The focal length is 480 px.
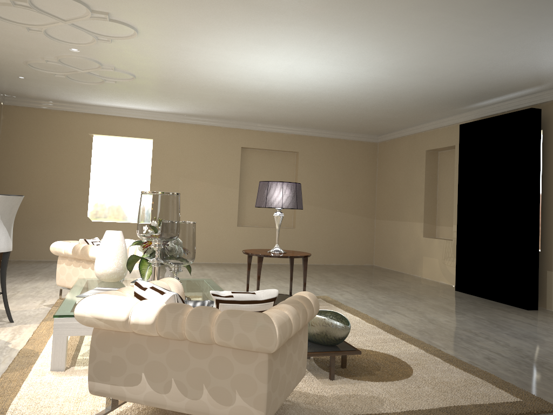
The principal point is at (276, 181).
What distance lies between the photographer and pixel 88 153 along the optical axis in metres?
7.33

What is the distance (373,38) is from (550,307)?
345 cm

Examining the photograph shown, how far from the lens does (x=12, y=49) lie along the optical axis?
186 inches

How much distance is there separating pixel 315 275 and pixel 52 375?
189 inches

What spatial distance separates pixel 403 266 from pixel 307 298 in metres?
6.05

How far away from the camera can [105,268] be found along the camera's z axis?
3577mm

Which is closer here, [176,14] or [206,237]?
[176,14]

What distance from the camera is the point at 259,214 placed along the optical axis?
8.24m

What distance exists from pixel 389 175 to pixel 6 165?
608 cm

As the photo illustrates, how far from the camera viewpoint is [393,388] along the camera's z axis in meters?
2.52

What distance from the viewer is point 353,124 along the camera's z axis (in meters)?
7.79

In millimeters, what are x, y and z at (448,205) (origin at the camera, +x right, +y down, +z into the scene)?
(2563, 354, 7127)

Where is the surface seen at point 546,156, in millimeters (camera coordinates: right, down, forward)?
(2947, -277, 5214)

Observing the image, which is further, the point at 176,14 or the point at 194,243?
the point at 176,14

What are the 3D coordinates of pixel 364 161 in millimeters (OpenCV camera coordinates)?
(1609, -364, 8712)

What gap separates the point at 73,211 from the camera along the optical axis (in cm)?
723

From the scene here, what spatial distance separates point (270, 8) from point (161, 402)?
106 inches

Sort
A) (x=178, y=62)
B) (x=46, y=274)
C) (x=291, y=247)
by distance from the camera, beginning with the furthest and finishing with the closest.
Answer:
(x=291, y=247)
(x=46, y=274)
(x=178, y=62)

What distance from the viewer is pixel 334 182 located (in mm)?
8517

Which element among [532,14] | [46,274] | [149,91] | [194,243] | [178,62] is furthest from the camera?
[149,91]

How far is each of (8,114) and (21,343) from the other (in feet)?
16.5

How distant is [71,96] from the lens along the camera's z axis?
22.3 feet

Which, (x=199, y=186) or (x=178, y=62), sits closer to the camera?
(x=178, y=62)
